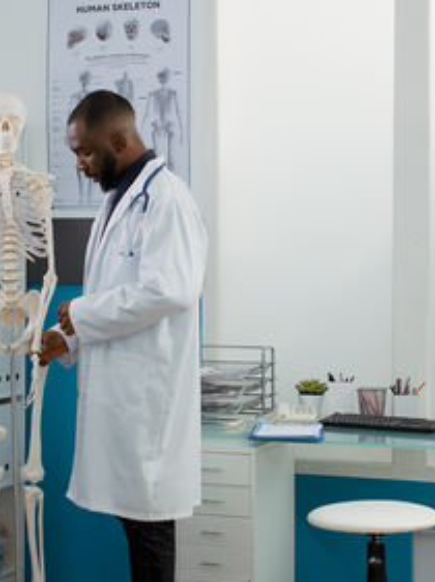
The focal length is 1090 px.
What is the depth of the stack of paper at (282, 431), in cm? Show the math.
Opposite edges: (250, 431), (323, 433)
Real size ≈ 21.8 cm
Size in the image = √((323 − 250)² + (433 − 431)²) = 73 px
Distance from the camera = focal length × real size ÷ size in the image = 1090 × 21.8 ÷ 73 = 325.5 cm
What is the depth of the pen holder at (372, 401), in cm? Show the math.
Opposite edges: (357, 401), (387, 401)
Real size ≈ 9.5 cm
Size in the image = 387 − 357 = 30 px
Distance from the camera = focal length × real size ÷ size in the image = 1090 × 9.5 ÷ 30 = 345.2 cm
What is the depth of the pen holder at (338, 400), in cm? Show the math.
Opposite edges: (341, 381), (341, 412)
Real size ≈ 10.0 cm
Size in the image = 412 − 381 = 31 px
Distance from the camera = focal length × real size ÷ size in the image = 1090 × 10.0 ÷ 31 = 351.6 cm
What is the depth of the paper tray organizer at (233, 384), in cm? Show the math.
Opposite edges: (236, 345), (236, 423)
Real size ≈ 25.4 cm
Size in the image = 423 − 345 = 78 px
Distance from the camera = focal length × real size ÷ size in the image = 1090 × 25.4 ÷ 78 = 354.9 cm
